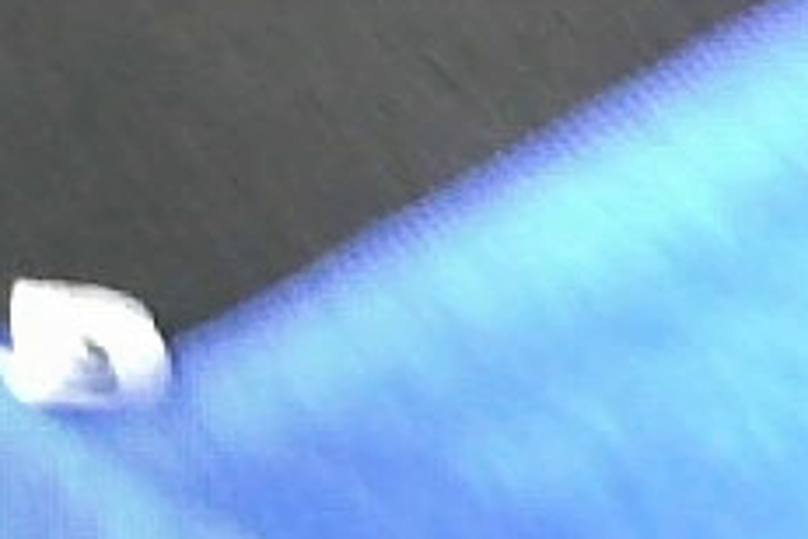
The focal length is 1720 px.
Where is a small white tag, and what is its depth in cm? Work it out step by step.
Pixel: (82, 341)
Edge pixels: (13, 340), (167, 353)
Size in the image = sqrt((167 - 13)^2 + (353 - 340)^2) = 155 px
Real size ≈ 2.2 cm
Depth = focal length * real size / size in the image = 1720 * 2.2 / 155 = 24.4 cm
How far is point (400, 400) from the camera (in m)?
0.259
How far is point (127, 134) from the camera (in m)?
0.275
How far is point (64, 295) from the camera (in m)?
0.245
